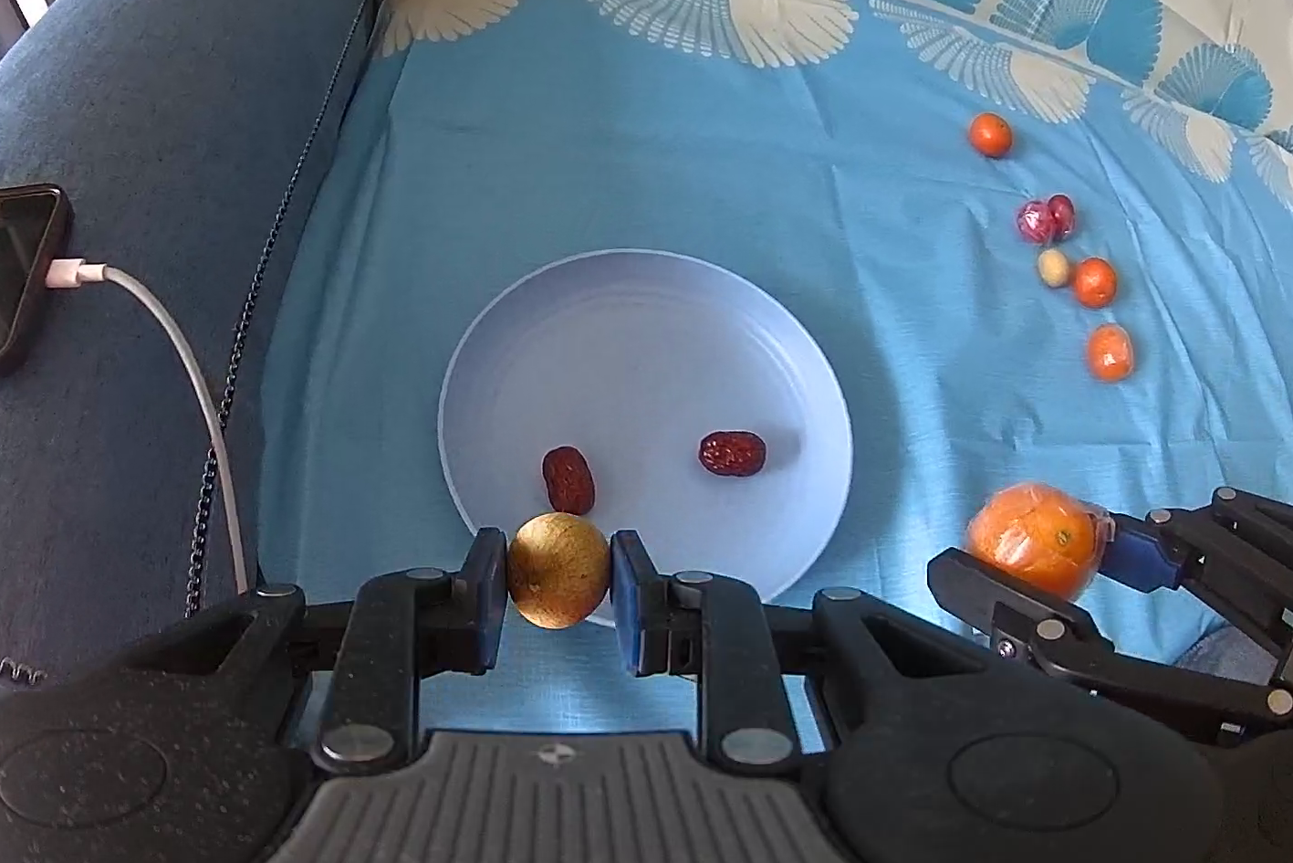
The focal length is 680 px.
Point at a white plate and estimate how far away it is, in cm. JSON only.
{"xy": [619, 353], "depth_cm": 34.7}
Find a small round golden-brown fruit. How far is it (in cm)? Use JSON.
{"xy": [558, 568], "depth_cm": 13.8}
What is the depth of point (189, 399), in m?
0.246
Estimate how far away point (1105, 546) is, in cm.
14.0
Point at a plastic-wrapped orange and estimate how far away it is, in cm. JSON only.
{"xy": [1039, 535], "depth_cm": 14.3}
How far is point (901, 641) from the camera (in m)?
0.082
